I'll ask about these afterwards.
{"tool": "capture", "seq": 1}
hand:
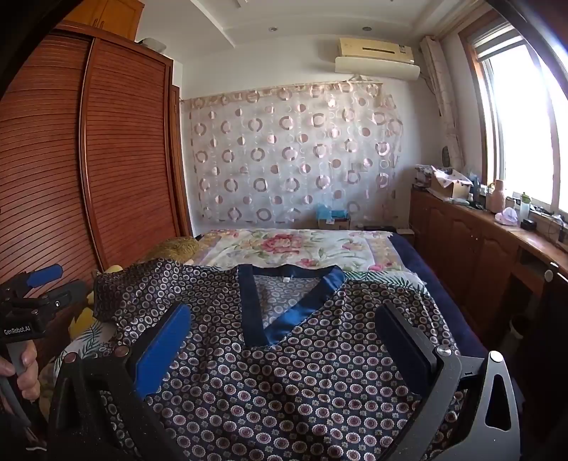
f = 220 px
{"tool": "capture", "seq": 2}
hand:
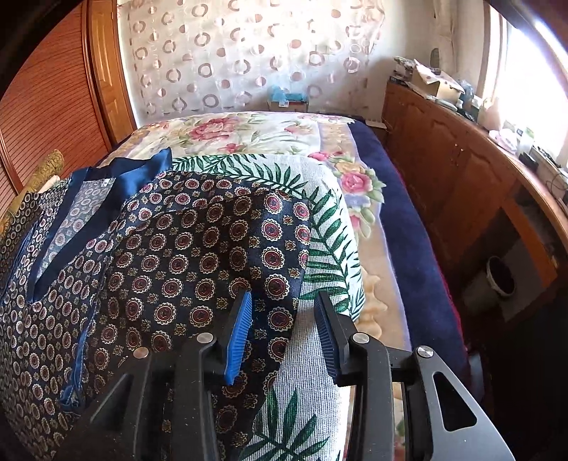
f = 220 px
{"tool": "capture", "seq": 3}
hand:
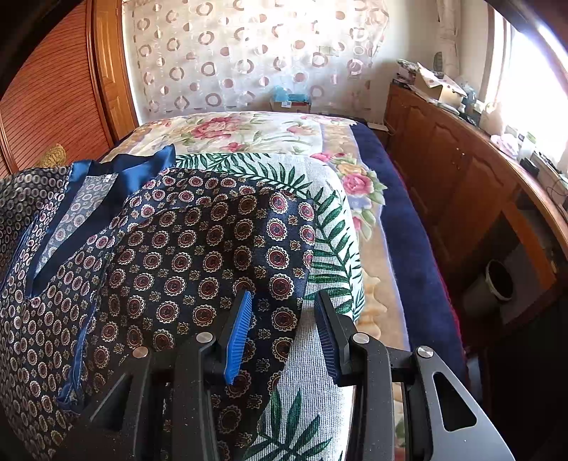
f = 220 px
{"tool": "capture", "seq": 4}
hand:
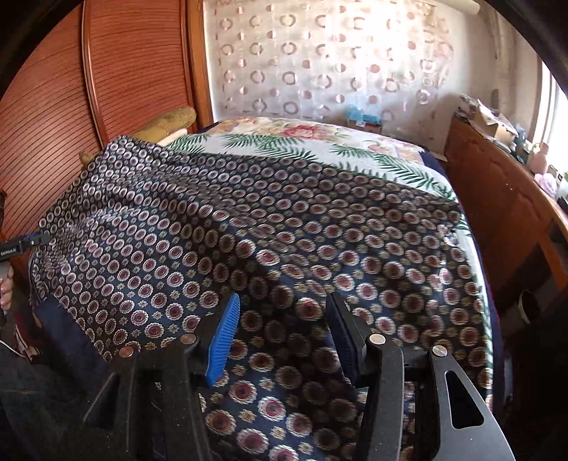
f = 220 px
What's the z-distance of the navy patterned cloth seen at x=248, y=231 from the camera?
Approx. 0.18m.
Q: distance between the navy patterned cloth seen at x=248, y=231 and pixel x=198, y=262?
Approx. 0.05m.
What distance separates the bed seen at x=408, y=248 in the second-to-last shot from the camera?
Approx. 0.47m.
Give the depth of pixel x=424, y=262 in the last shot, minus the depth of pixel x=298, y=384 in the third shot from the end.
0.07m.
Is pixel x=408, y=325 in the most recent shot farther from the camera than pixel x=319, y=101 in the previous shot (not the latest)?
No.
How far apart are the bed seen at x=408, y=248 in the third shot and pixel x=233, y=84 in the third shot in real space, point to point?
Approx. 1.74m.
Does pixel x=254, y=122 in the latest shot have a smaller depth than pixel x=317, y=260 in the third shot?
No.
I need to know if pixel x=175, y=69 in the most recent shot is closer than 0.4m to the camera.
No.
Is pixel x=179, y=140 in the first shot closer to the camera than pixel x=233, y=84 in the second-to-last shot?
No.
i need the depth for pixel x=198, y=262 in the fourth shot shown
Approx. 0.18m.
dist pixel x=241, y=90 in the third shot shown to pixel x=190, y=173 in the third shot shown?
Approx. 1.73m.
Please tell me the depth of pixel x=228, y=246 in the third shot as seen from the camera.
Approx. 0.14m.
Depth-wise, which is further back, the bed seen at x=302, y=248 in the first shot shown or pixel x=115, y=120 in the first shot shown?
The bed seen at x=302, y=248 in the first shot shown.
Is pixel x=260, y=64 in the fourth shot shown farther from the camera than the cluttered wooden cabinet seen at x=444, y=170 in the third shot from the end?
Yes.
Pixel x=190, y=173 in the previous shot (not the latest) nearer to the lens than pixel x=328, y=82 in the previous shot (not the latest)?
Yes.
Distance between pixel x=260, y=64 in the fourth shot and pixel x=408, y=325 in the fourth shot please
Approx. 2.14m.
